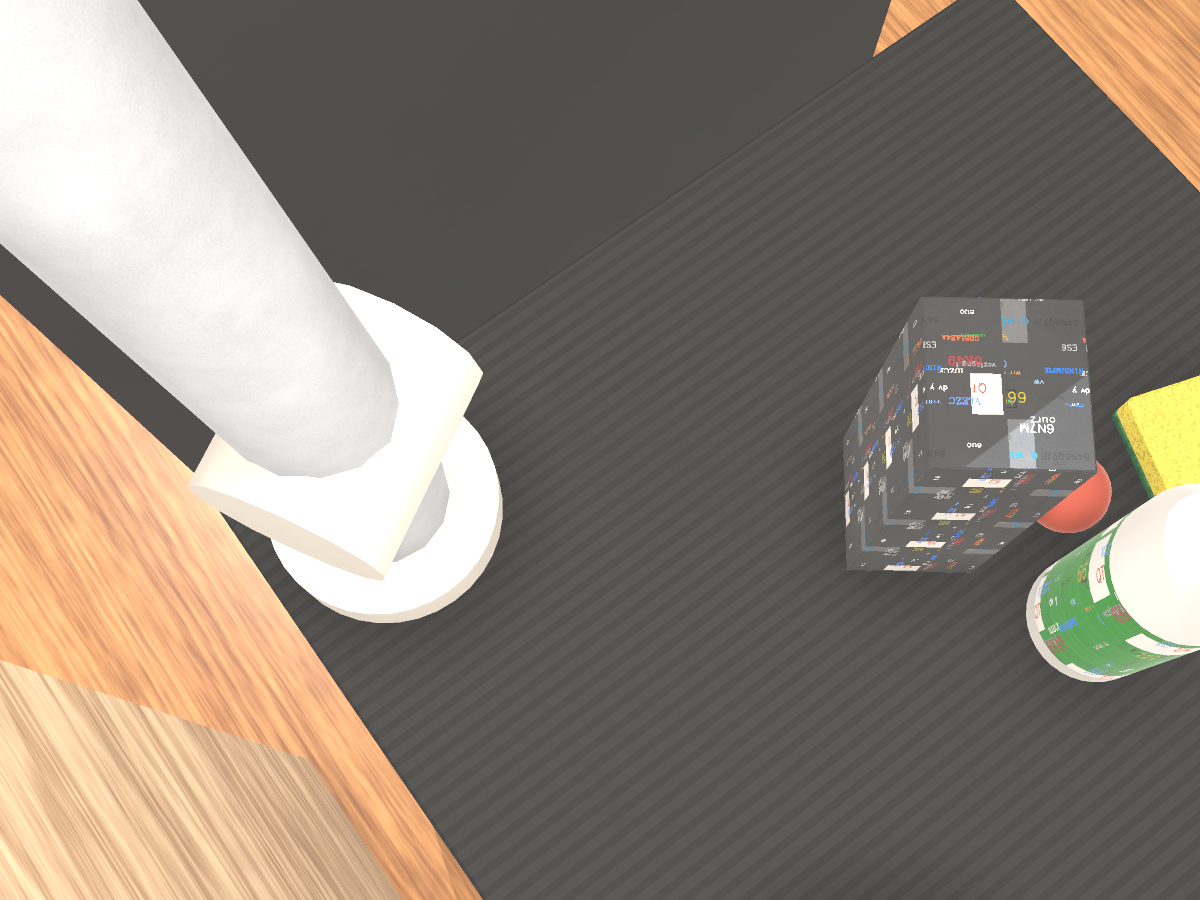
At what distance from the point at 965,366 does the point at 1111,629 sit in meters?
0.156

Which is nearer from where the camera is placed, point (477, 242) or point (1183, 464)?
point (1183, 464)

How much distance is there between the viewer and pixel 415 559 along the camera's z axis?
0.684 m

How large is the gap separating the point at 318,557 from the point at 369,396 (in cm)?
11.6

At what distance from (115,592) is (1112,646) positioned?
4.020ft

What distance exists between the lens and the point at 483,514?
27.18 inches

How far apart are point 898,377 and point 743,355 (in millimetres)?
168

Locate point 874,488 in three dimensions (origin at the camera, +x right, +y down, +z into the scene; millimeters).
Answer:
(129, 18, 642)

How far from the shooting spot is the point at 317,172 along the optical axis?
2.187 ft

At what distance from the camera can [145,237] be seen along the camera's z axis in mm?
365

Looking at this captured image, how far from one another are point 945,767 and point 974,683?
0.149ft

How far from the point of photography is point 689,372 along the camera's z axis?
0.748 metres

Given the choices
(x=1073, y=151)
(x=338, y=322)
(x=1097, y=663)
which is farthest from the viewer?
(x=1073, y=151)

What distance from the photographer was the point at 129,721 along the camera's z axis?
0.910 metres

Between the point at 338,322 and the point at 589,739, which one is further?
the point at 589,739

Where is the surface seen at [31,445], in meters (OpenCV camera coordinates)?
(-0.670, -0.005, 1.611)

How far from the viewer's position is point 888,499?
0.607m

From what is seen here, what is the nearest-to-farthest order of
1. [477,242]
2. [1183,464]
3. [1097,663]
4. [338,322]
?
[338,322], [1097,663], [1183,464], [477,242]

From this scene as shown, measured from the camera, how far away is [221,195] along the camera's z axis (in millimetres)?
384

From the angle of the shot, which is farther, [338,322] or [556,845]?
[556,845]

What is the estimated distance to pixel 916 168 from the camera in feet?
2.567

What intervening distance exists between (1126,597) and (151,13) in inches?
17.89

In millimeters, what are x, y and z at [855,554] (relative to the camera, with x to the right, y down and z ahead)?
(129, 53, 689)
